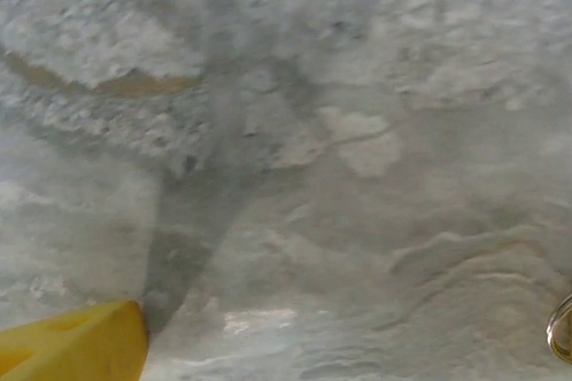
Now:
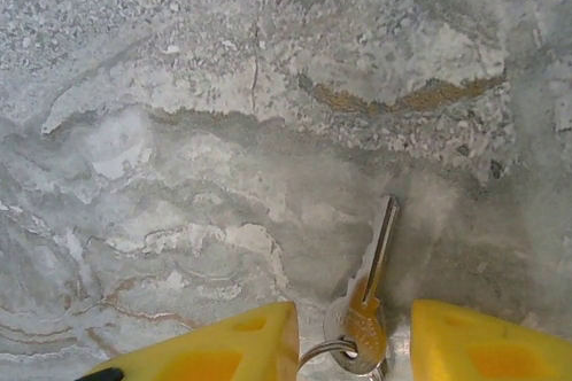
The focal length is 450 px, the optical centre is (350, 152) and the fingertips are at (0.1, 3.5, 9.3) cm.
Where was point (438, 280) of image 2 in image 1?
[129, 266]
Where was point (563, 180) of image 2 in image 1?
[247, 179]
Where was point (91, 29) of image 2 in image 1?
out of view
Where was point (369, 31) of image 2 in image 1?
[73, 8]
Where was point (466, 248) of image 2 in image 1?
[159, 236]
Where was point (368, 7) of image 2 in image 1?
out of view
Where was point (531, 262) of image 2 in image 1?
[215, 251]
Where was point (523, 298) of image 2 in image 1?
[207, 284]
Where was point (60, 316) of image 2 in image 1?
out of view
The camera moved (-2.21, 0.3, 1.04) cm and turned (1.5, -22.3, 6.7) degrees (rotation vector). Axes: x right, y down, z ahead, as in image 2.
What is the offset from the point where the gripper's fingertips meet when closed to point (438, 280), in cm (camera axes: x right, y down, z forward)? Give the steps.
Match in image 1: (129, 266)
Lens distortion: small
Corrected for the turn = (129, 266) rotated by (-1.5, 22.3, -6.7) degrees = (332, 280)
Parallax in x = 332 - 438 = -106 px
Pixels from centre = 332 - 350 = -18 px
Depth = (focal length * move right - pixels from centre * move ahead) / parallax = (450 * (-2.21) - (-18) * 1.04) / (-106) = (-994.5 - (-18.72)) / (-106) = -975.78 / (-106) = 9.2 cm
Right of the camera = (x - centre x) * depth / focal length = (438 - 350) * 9.2 / 450 = 1.8 cm
Down from the camera = (y - centre y) * depth / focal length = (280 - 152) * 9.2 / 450 = 2.6 cm
From the fingertips = (right, down, depth) - fingertips = (1.8, 2.6, 9.2) - (0.1, 3.5, 9.3) = (1.7, -0.9, -0.1) cm
Would the fingertips close on that exact spot? yes
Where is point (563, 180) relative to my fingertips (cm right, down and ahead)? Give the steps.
Match in image 1: (247, 179)
Lens distortion: small
Corrected for the turn = (247, 179) rotated by (-1.5, 22.3, -6.7) degrees = (429, 192)
Parallax in x = 429 - 563 = -134 px
Pixels from centre = 429 - 350 = 79 px
Depth = (focal length * move right - pixels from centre * move ahead) / parallax = (450 * (-2.21) - 79 * 1.04) / (-134) = (-994.5 - 82.16) / (-134) = -1076.66 / (-134) = 8.0 cm
Right of the camera = (x - centre x) * depth / focal length = (563 - 350) * 8.0 / 450 = 3.8 cm
Down from the camera = (y - centre y) * depth / focal length = (180 - 152) * 8.0 / 450 = 0.5 cm
From the fingertips = (right, down, depth) - fingertips = (3.8, 0.5, 8.0) - (0.1, 3.5, 9.3) = (3.7, -3.0, -1.3) cm
Would the fingertips close on that exact spot? no
